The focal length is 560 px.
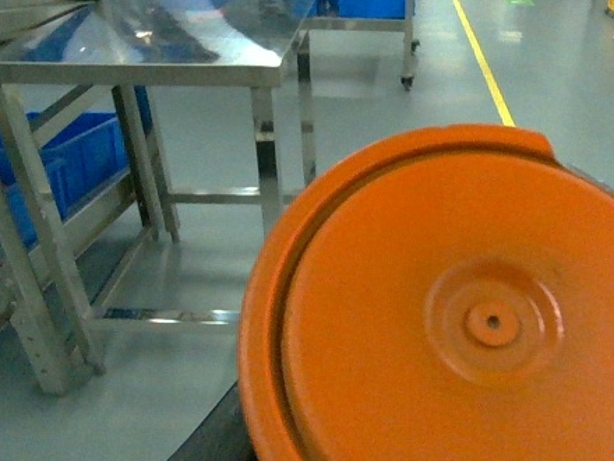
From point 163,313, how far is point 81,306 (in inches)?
7.27

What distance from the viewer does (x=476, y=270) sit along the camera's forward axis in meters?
0.07

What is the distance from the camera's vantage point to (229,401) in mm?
79

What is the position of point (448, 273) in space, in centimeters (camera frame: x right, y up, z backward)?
(1.9, -0.6, -7.2)

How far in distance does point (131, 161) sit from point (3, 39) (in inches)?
24.66

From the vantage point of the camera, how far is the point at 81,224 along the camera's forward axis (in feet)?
5.04

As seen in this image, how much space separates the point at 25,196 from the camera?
1146 mm

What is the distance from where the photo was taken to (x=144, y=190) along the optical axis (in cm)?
177.8

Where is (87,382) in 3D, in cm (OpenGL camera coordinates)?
(-52.3, -36.2, -143.2)

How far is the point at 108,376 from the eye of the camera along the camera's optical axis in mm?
1445

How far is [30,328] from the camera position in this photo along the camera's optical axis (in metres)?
1.26

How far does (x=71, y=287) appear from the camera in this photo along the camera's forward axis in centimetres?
129.5

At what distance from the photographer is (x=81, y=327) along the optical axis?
1.35 meters

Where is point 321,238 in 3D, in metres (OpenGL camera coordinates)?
(0.002, -0.001, -0.070)

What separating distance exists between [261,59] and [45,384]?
0.91m

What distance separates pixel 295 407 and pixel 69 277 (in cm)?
131.3

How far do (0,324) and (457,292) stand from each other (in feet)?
4.37
